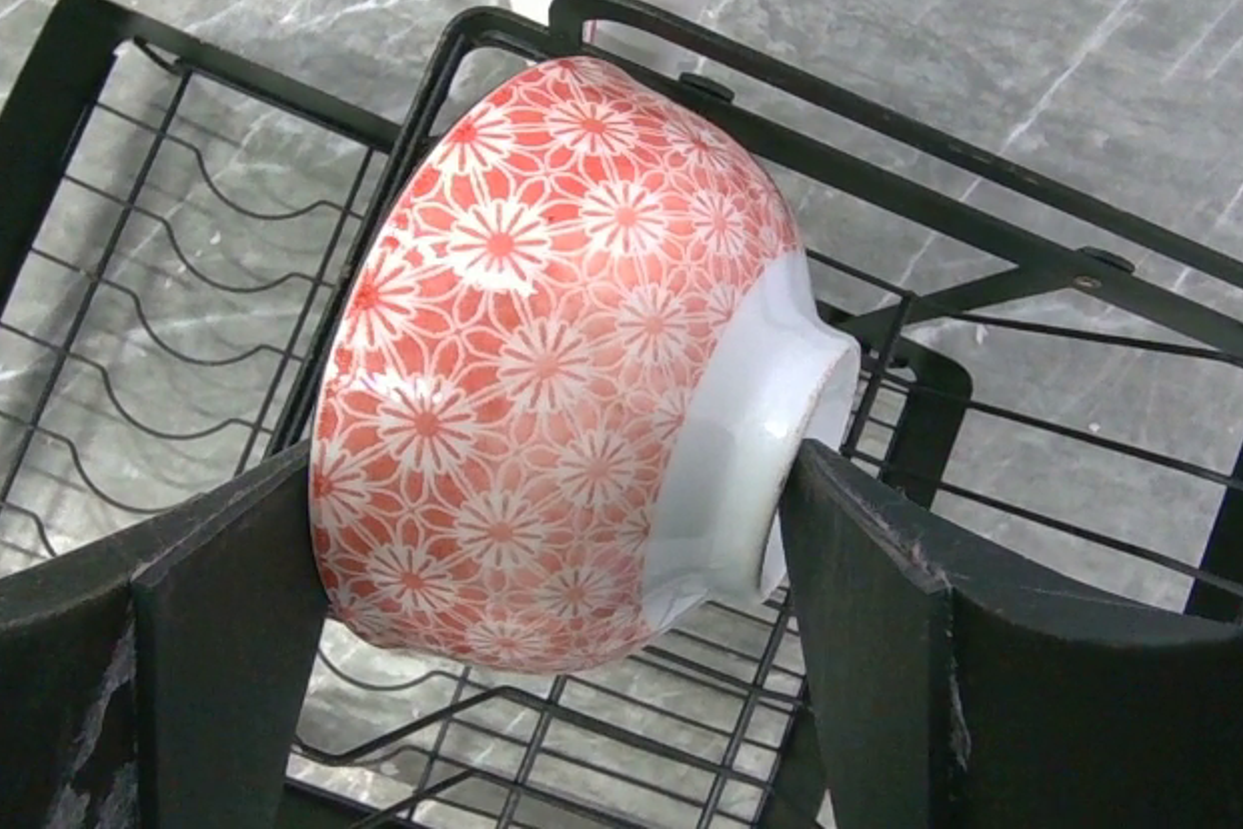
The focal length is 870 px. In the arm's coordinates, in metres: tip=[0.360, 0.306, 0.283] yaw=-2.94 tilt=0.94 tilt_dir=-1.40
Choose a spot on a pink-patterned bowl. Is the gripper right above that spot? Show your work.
Pink-patterned bowl: at (585, 373)
Going straight down, the gripper lands at: (564, 453)
Gap right in the image ≈ 0.002 m
Gap up in the image ≈ 0.012 m
Image right, in the arm's axes = (cos(yaw), sin(yaw)) = (cos(-2.94), sin(-2.94)) = (-0.980, -0.200)
Image up, in the arm's axes = (-sin(yaw), cos(yaw)) = (0.200, -0.980)
Move = gap right × image right + gap up × image up = 0.002 × (-0.980, -0.200) + 0.012 × (0.200, -0.980) = (0.000, -0.012) m
Target = tip + move = (0.360, 0.306) + (0.000, -0.012) = (0.360, 0.294) m
Distance to move = √(0.000² + (-0.012)²) = 0.012 m
Lined up (within 0.02 m)? 0.012 < 0.02, so yes
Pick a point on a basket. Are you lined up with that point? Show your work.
Basket: at (107, 363)
Going straight down, the gripper lands at: (564, 453)
Gap right in the image ≈ -0.215 m
Gap up in the image ≈ 0.028 m
Image right, in the arm's axes = (cos(yaw), sin(yaw)) = (cos(-2.94), sin(-2.94)) = (-0.980, -0.200)
Image up, in the arm's axes = (-sin(yaw), cos(yaw)) = (0.200, -0.980)
Move = gap right × image right + gap up × image up = -0.215 × (-0.980, -0.200) + 0.028 × (0.200, -0.980) = (0.216, 0.016) m
Target = tip + move = (0.360, 0.306) + (0.216, 0.016) = (0.576, 0.322) m
Distance to move = √(0.216² + 0.016²) = 0.217 m
Lined up (within 0.02 m)? 0.217 ≥ 0.02, so no
